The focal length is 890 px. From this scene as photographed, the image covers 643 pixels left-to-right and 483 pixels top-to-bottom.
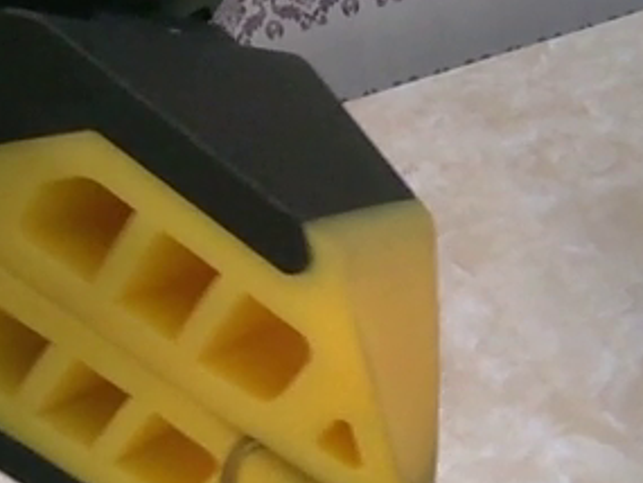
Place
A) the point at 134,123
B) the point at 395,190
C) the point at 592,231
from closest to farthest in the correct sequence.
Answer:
the point at 134,123
the point at 395,190
the point at 592,231

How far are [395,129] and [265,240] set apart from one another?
0.531 m

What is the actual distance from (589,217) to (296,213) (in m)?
0.431

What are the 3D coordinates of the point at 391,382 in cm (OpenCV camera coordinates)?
(0.8, 1.6, 9.9)

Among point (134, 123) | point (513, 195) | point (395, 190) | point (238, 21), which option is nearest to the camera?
point (134, 123)

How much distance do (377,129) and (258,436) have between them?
530 millimetres

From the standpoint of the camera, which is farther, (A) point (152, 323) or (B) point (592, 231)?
(B) point (592, 231)

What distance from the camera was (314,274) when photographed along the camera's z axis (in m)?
0.090

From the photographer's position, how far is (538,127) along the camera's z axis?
0.573 metres

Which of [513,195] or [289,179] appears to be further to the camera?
[513,195]

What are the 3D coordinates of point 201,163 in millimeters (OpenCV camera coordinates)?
(-12, -8, 88)

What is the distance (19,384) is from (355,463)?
0.041 meters

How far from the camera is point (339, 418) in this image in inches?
3.82

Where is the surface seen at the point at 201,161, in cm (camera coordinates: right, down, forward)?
(-1.2, -0.8, 8.8)

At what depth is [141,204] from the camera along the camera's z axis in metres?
0.091

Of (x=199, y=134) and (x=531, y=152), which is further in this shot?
(x=531, y=152)

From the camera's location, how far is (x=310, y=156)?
105 millimetres

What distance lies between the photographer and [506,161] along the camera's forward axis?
55.2 centimetres

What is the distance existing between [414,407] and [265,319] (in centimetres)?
2.1

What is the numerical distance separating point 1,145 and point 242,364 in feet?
0.112

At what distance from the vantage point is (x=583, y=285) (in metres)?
0.452

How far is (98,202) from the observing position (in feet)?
0.320

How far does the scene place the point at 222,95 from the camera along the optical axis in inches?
3.99
